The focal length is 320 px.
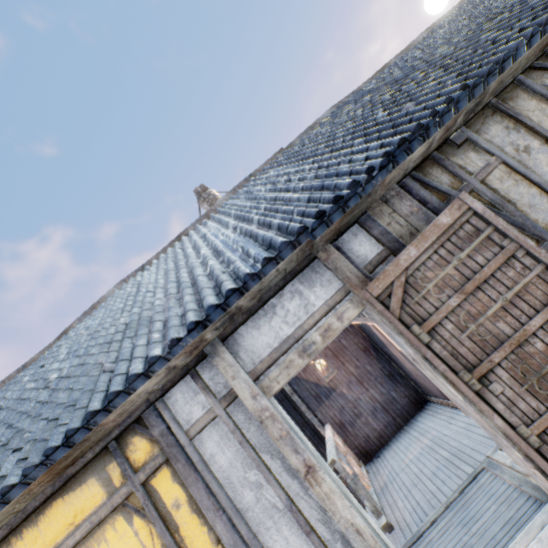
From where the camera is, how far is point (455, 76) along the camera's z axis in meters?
3.16

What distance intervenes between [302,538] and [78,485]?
6.47 ft

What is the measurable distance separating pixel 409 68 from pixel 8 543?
751 centimetres

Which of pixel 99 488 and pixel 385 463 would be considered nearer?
pixel 99 488

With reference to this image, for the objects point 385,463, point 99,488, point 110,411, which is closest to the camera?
point 110,411

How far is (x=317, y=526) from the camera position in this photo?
2466mm

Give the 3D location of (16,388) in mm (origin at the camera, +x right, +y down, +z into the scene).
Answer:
(-4135, 1845, 5230)

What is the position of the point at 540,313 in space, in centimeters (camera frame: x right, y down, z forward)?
(200, 30, 235)

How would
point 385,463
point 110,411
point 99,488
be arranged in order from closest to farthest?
point 110,411 → point 99,488 → point 385,463

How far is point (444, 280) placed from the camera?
2.60 metres

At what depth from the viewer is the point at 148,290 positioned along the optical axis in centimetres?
441

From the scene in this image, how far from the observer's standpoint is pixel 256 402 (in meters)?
2.74

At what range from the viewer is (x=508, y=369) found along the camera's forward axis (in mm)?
2383

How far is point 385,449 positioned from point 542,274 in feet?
19.3

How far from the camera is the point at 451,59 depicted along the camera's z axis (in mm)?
3846

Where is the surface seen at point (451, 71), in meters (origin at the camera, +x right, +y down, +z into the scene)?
(1.90, -2.16, 3.37)

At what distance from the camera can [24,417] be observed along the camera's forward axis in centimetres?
348

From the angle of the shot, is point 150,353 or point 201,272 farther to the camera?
point 201,272

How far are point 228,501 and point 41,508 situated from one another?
168 centimetres

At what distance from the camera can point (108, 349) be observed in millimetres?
3494

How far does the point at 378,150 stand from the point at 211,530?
348 cm

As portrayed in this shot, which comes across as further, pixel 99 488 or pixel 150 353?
pixel 99 488

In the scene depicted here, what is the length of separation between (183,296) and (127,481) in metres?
1.64
